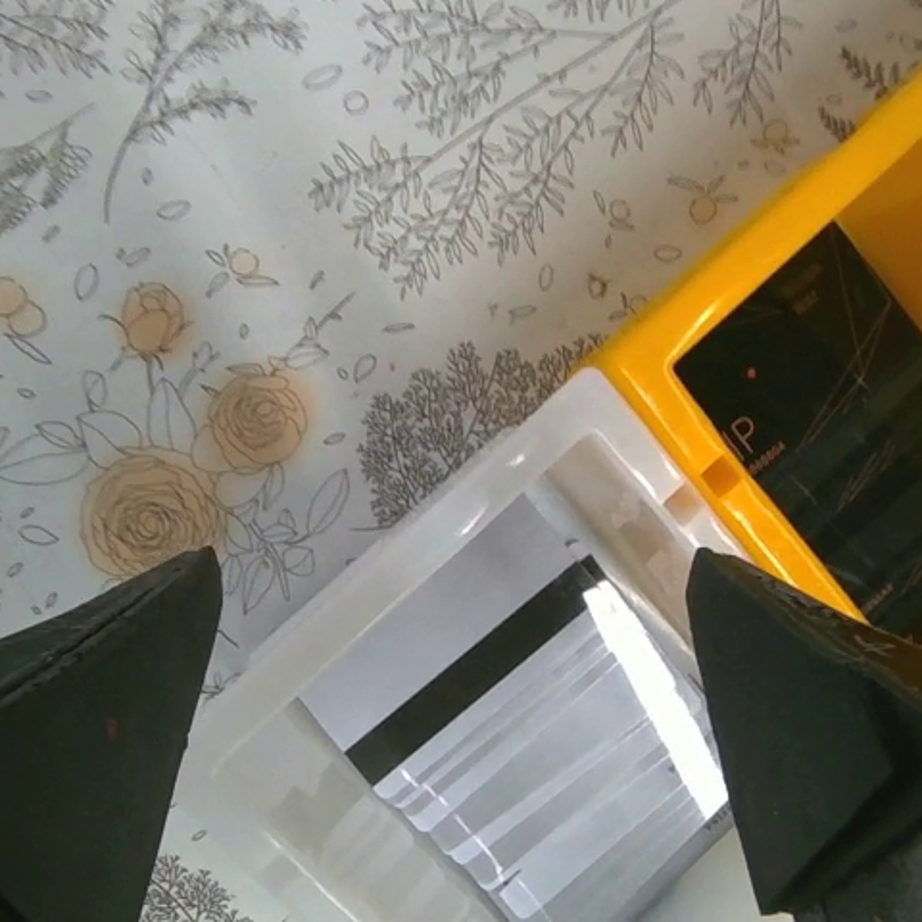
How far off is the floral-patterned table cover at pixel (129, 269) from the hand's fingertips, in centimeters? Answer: approximately 14.0 centimetres
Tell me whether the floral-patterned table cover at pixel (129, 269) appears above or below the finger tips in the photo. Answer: above
